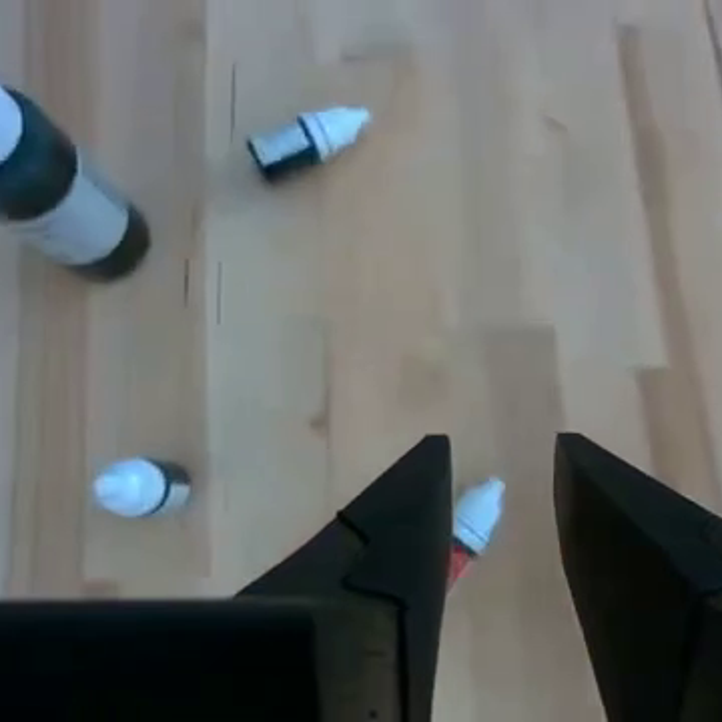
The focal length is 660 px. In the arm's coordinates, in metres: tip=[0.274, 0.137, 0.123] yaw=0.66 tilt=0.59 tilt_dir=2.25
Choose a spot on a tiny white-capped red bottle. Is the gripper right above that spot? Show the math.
Tiny white-capped red bottle: at (474, 514)
Where the gripper would land: (489, 494)
Error right in the picture ≈ -0.006 m
Error up in the picture ≈ -0.007 m
Picture right, in the arm's axes = (cos(yaw), sin(yaw)) = (cos(0.66), sin(0.66)) = (0.790, 0.613)
Picture up, in the arm's axes = (-sin(yaw), cos(yaw)) = (-0.613, 0.790)
Move = error right × picture right + error up × picture up = -0.006 × (0.790, 0.613) + (-0.007) × (-0.613, 0.790) = (0.000, -0.009) m
New position = tip + move = (0.274, 0.137) + (0.000, -0.009) = (0.274, 0.128) m
Distance to move = √(0.000² + (-0.009)²) = 0.009 m
Lined up (within 0.02 m)? 0.009 < 0.02, so yes
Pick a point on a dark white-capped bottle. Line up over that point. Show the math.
Dark white-capped bottle: at (17, 149)
Where the gripper would land: (489, 494)
Error right in the picture ≈ -0.129 m
Error up in the picture ≈ 0.088 m
Picture right, in the arm's axes = (cos(yaw), sin(yaw)) = (cos(0.66), sin(0.66)) = (0.790, 0.613)
Picture up, in the arm's axes = (-sin(yaw), cos(yaw)) = (-0.613, 0.790)
Move = error right × picture right + error up × picture up = -0.129 × (0.790, 0.613) + 0.088 × (-0.613, 0.790) = (-0.156, -0.010) m
New position = tip + move = (0.274, 0.137) + (-0.156, -0.010) = (0.118, 0.127) m
Distance to move = √((-0.156)² + (-0.010)²) = 0.156 m
Lined up before moving (within 0.02 m)? 0.156 ≥ 0.02, so no
